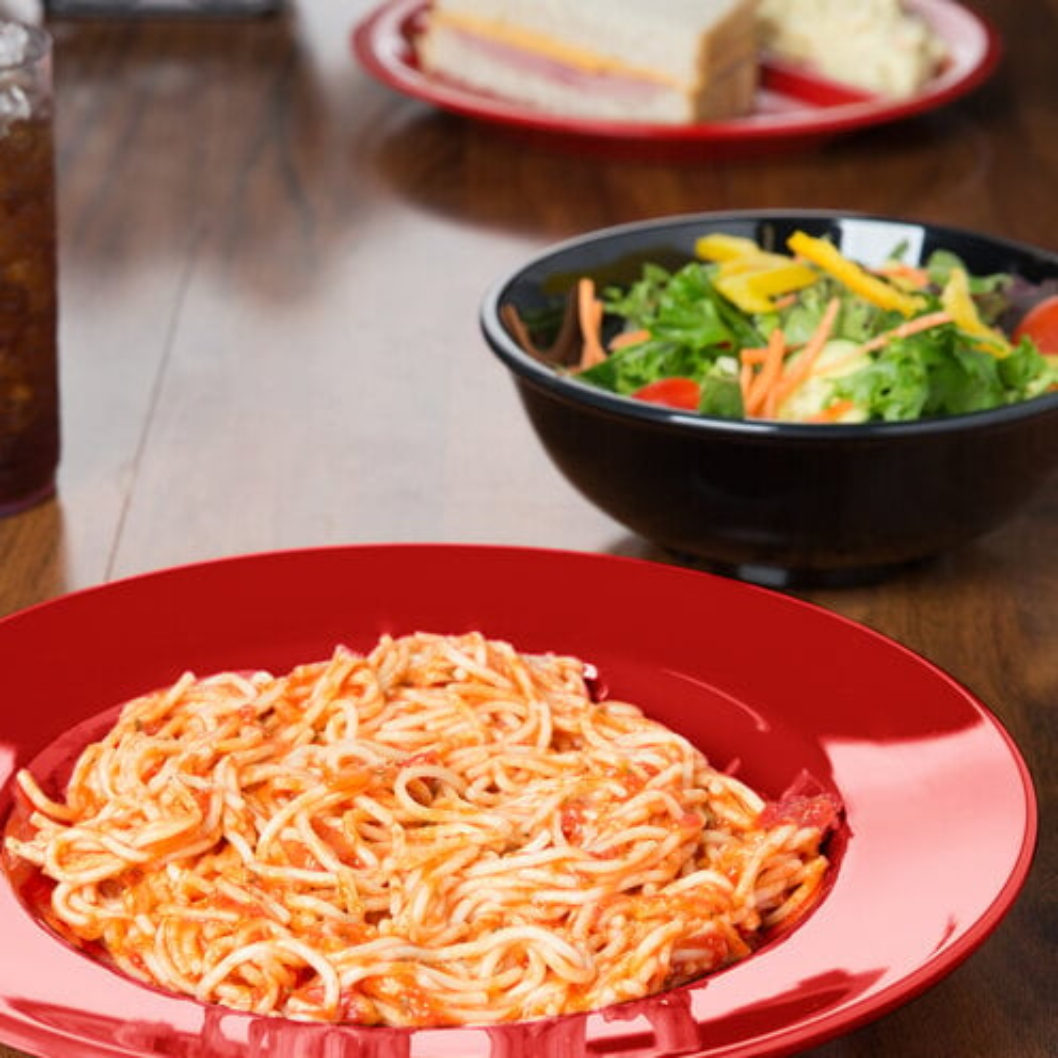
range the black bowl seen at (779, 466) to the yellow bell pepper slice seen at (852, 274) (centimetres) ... 11.5
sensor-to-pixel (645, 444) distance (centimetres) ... 95.5
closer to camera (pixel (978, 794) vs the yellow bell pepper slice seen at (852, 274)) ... pixel (978, 794)
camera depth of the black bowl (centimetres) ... 94.1
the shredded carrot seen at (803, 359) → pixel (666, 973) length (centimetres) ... 28.4
